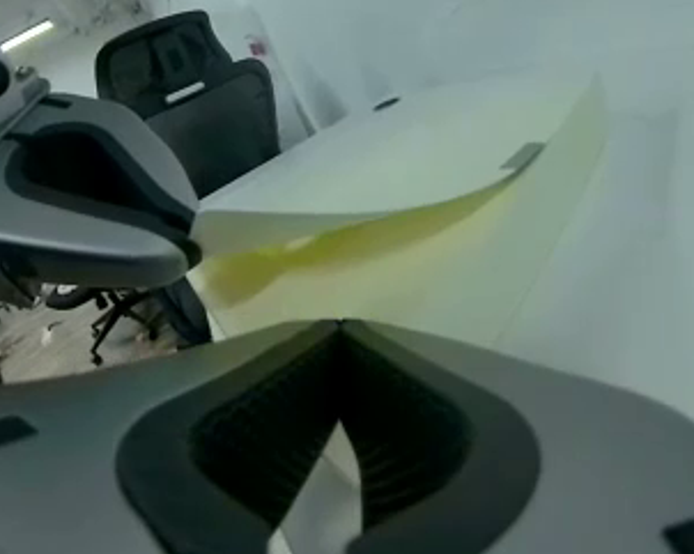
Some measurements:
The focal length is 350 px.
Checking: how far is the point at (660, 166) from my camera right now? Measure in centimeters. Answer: 18.4 cm.
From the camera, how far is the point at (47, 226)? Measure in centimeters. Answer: 10.2 cm.
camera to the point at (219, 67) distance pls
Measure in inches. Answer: 27.8 in.
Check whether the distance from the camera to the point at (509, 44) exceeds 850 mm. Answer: No.
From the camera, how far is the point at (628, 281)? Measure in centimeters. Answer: 15.3 cm.
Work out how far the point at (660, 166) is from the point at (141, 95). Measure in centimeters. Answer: 85.9 cm.
